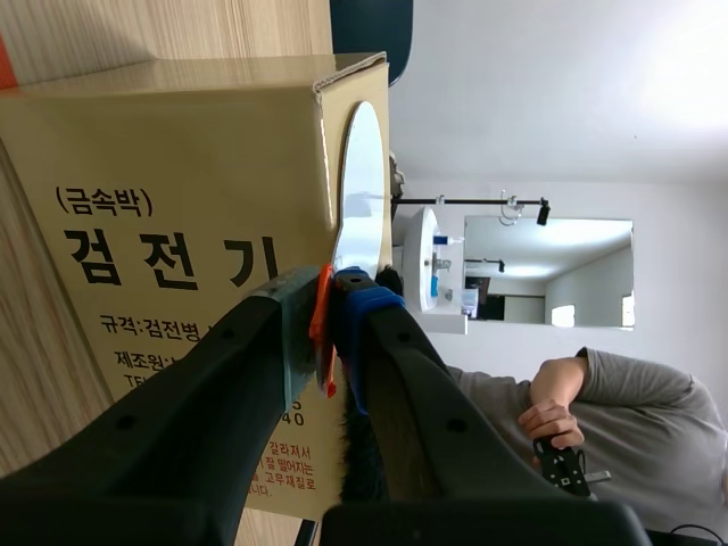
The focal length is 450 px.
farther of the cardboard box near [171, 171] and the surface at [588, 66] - The surface at [588, 66].
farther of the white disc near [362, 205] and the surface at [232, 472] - The white disc near [362, 205].
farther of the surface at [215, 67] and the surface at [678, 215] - The surface at [678, 215].
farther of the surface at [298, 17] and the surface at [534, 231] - The surface at [534, 231].
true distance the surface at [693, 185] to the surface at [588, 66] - 1255 mm.
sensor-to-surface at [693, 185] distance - 2273 mm.
